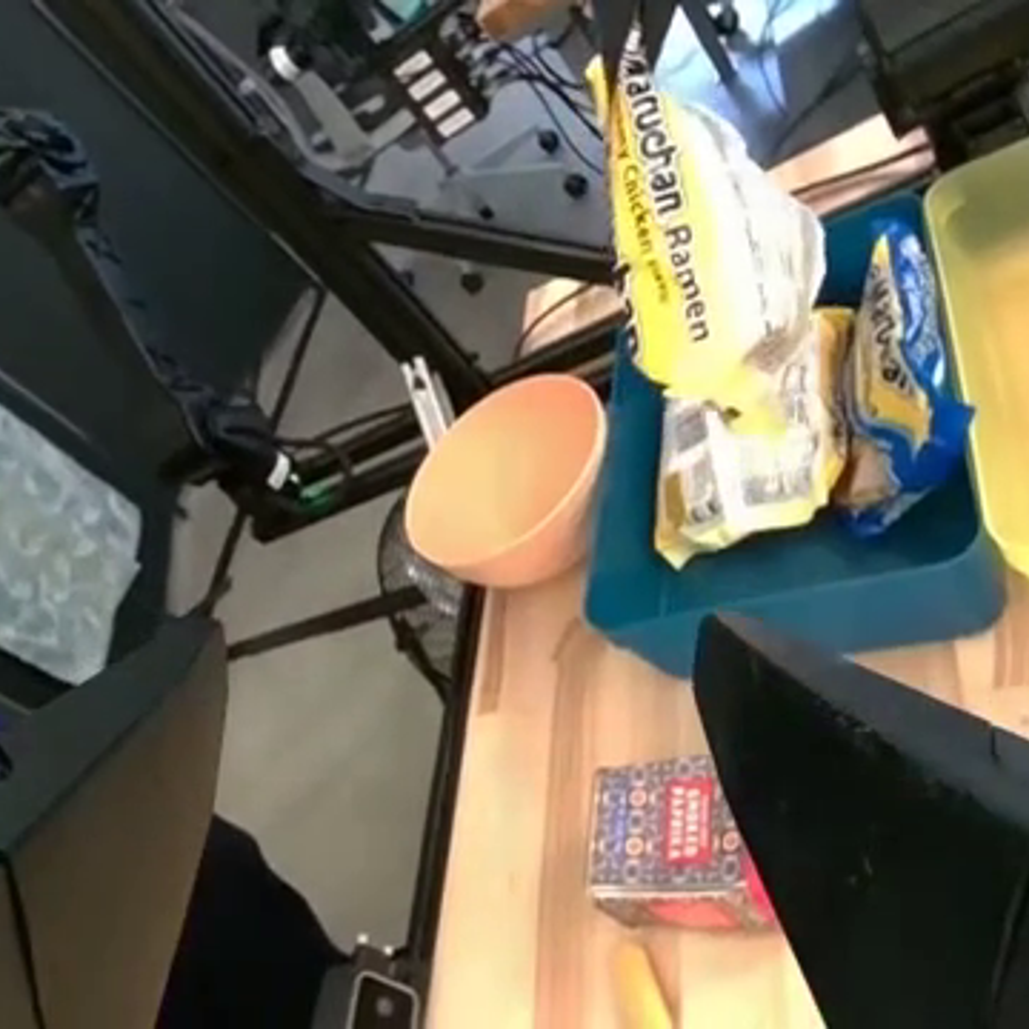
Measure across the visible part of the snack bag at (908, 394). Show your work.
Real size ≈ 13.5 cm
Edge pixels: (899, 515), (920, 242)
Apparent size = √((920 - 899)² + (515 - 242)²) = 274 px
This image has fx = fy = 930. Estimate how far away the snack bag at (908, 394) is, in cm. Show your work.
Distance from the camera = focal length × real size / apparent size = 930 × 13.5 / 274 = 45.8 cm
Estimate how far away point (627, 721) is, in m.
0.503
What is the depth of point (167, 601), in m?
2.862
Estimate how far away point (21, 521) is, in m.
2.542
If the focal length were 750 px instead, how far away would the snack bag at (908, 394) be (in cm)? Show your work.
Distance from the camera = focal length × real size / apparent size = 750 × 13.5 / 274 = 37.0 cm
